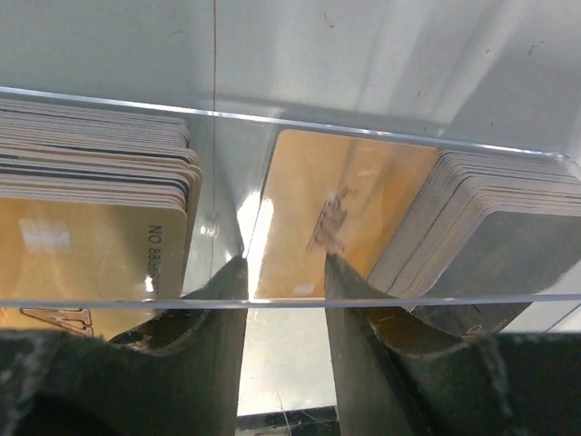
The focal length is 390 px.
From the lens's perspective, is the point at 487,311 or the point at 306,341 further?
the point at 306,341

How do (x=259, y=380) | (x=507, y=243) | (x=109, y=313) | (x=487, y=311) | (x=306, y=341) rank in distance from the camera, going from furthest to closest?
(x=259, y=380), (x=306, y=341), (x=487, y=311), (x=507, y=243), (x=109, y=313)

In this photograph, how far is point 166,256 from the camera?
88 mm

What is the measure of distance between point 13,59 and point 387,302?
0.107 m

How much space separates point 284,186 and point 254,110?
27mm

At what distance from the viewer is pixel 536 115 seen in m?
0.129

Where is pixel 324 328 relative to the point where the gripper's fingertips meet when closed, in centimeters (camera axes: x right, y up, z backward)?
(2.0, -4.0, -5.5)

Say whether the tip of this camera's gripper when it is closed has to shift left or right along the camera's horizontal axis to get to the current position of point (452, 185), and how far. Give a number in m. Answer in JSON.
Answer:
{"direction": "right", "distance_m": 0.053}

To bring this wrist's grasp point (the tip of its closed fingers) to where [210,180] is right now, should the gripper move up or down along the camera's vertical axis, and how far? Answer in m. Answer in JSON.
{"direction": "up", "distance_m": 0.029}

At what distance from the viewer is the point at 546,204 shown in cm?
11.7

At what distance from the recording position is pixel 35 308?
0.092 metres

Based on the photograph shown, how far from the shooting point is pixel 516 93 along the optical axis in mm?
122

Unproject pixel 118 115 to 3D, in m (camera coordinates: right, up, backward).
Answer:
(-0.043, 0.025, -0.096)

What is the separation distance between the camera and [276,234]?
0.139 meters

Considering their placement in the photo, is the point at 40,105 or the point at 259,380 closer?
the point at 40,105

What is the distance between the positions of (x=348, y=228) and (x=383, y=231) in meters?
0.014

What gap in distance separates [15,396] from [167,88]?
85 mm

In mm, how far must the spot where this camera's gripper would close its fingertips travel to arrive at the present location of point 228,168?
48

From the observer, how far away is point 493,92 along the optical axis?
0.120 m

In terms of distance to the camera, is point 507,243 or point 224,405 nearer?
point 224,405

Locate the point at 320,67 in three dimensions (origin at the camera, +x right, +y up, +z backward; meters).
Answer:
(0.008, 0.040, -0.104)

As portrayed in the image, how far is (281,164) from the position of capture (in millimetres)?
119

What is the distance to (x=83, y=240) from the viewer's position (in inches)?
3.16

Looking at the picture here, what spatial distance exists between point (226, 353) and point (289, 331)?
11.2cm

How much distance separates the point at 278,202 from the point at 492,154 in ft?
0.241

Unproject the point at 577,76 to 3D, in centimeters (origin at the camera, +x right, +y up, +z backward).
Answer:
(9.0, 4.4, -12.2)

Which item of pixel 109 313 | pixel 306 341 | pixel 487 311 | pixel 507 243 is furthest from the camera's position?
pixel 306 341
